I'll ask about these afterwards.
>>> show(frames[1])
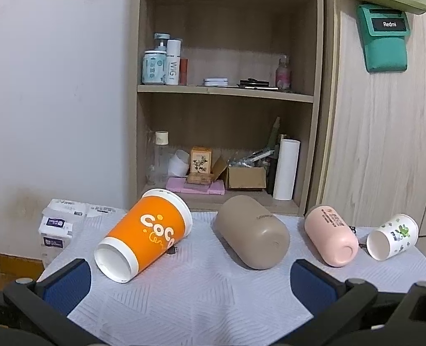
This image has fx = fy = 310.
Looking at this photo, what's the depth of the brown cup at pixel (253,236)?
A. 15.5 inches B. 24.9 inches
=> A.
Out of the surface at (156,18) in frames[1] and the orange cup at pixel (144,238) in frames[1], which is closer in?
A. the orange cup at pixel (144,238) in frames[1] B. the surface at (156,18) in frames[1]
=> A.
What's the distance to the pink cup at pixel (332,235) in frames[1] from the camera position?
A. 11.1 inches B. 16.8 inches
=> B.
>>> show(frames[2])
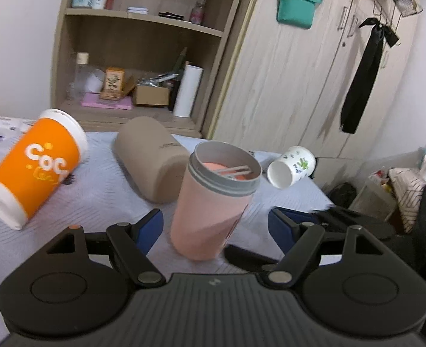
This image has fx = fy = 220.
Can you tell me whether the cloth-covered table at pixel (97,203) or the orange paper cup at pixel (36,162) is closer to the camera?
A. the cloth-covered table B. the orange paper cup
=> B.
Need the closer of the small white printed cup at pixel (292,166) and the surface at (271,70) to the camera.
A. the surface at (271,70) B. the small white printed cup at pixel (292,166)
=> B.
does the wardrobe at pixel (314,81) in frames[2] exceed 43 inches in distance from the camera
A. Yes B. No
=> B.
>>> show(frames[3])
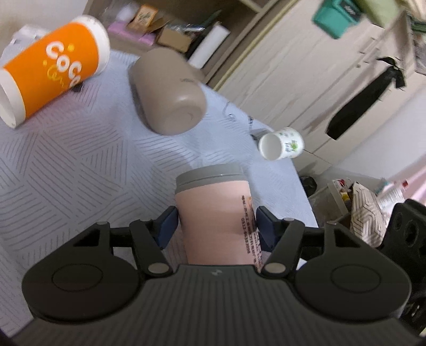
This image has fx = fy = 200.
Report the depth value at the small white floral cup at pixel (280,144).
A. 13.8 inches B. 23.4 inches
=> A.
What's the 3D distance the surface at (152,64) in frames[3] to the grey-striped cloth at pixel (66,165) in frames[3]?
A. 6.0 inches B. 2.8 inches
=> A.
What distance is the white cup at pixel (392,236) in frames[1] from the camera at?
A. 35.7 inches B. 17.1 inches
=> B.
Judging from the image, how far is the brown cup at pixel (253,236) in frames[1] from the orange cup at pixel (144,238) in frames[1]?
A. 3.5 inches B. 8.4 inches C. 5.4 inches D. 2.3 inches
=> C.
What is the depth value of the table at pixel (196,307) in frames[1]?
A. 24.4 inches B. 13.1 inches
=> B.
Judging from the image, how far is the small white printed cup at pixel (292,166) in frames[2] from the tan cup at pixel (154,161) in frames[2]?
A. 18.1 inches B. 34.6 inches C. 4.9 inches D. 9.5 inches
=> D.
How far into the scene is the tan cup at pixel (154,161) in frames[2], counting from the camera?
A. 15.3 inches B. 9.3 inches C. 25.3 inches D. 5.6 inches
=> B.
